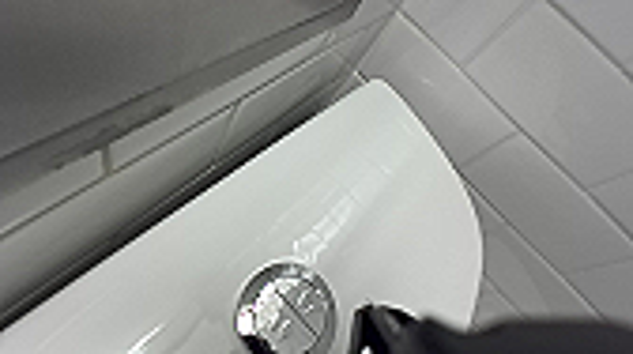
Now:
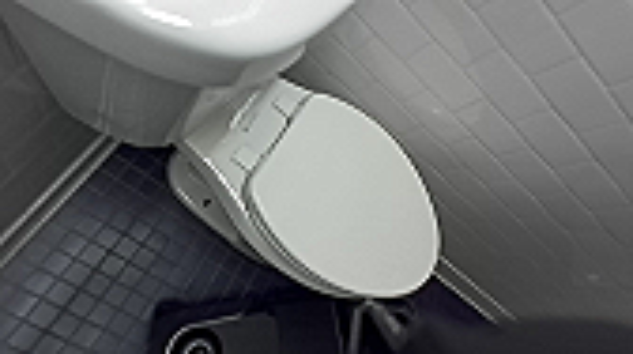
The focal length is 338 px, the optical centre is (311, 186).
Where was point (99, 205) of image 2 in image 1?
out of view
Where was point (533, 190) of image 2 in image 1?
out of view
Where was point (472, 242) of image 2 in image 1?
out of view
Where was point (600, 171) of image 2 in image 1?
out of view
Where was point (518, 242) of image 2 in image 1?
out of view
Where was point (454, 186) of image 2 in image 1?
out of view
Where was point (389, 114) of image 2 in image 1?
out of view
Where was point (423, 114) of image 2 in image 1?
out of view
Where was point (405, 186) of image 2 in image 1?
out of view
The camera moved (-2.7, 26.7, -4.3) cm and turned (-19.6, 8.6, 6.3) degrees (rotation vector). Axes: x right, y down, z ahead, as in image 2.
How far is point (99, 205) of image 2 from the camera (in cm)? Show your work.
In image 1: out of view, so can't triangulate
Depth ≈ 88.2 cm
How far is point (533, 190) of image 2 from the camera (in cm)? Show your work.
In image 1: out of view, so can't triangulate
Depth ≈ 73.5 cm
